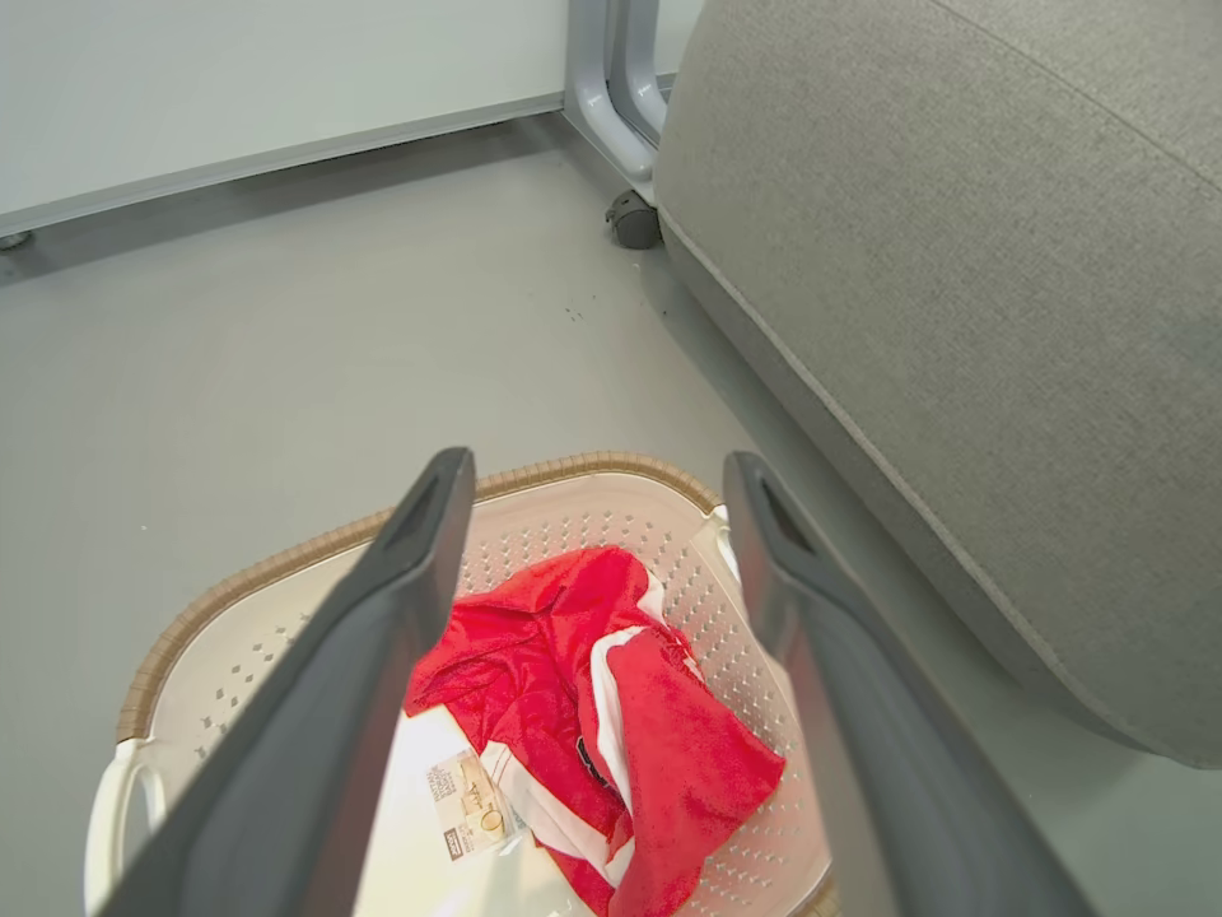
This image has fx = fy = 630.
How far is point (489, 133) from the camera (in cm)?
77.1
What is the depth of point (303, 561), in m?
0.299
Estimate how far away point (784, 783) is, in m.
0.323
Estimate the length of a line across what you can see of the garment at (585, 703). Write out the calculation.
Real size ≈ 18.9 cm
Edge pixels: (484, 595), (719, 847)
Apparent size = √((719 - 484)² + (847 - 595)²) = 345 px
